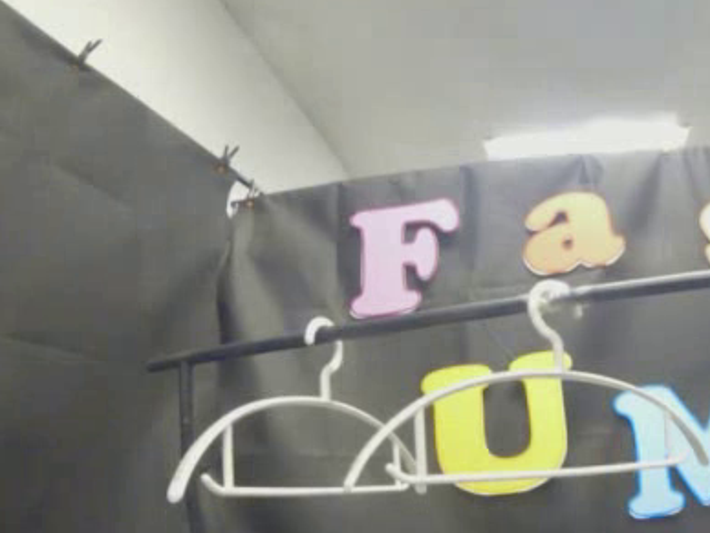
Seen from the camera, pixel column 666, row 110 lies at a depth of 2.52 meters.
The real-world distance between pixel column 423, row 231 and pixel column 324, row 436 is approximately 0.62 meters.
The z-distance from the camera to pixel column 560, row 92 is 2.66 meters.
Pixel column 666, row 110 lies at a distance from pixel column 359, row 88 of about 1.57 meters.
